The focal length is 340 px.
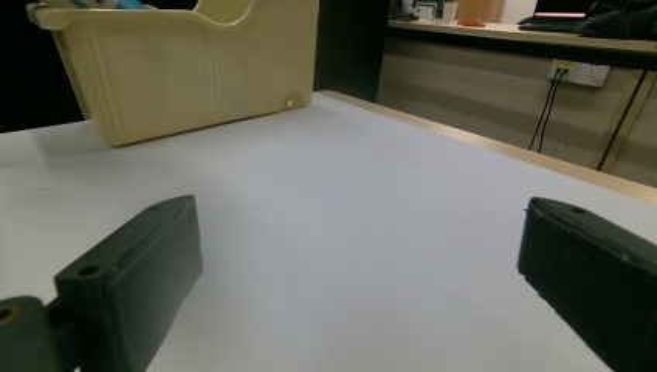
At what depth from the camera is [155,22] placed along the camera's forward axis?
38.0 cm

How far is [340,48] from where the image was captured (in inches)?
52.31

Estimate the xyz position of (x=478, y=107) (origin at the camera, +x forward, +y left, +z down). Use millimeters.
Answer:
(1536, -687, -356)

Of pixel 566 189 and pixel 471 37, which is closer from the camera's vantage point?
pixel 566 189

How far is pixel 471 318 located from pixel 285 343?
0.116m

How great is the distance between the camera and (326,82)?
52.82 inches

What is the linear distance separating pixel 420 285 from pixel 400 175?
0.165 meters

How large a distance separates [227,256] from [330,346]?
0.354ft

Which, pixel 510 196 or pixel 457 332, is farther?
pixel 510 196

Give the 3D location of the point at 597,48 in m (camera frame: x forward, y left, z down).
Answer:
(1.139, -0.918, -0.466)

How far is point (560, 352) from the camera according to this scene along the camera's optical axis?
0.629ft

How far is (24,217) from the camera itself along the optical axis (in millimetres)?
295

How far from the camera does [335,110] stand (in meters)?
0.579

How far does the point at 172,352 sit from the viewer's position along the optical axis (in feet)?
0.615

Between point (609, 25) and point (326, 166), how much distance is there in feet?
4.190

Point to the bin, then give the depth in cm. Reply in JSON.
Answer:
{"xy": [186, 70], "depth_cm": 42.8}

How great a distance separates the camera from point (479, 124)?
61.32 inches

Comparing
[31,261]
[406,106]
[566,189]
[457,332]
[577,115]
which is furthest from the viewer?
[406,106]
